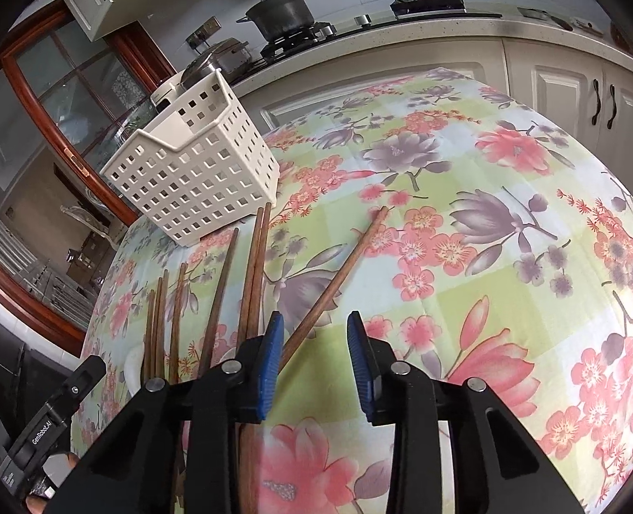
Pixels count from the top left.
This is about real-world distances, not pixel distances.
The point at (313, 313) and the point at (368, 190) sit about 12cm from each other.
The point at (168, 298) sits 25cm from the camera.
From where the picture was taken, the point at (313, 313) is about 16cm away.
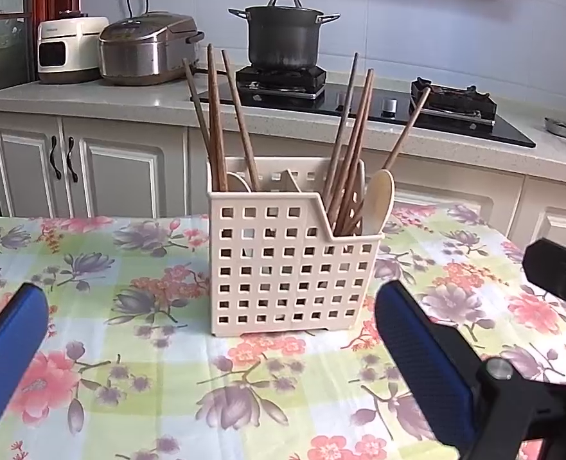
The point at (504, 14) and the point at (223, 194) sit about 126cm from each other.
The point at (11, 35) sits 115cm from the camera.
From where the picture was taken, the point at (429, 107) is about 90cm away.
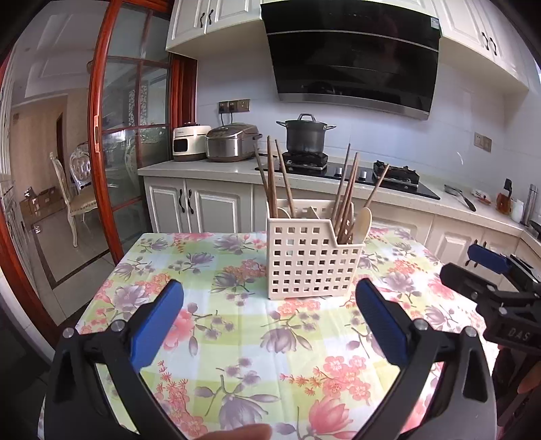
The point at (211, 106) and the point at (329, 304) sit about 156cm from each other.
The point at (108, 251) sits 164cm from the camera.
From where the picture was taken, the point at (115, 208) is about 111cm away.
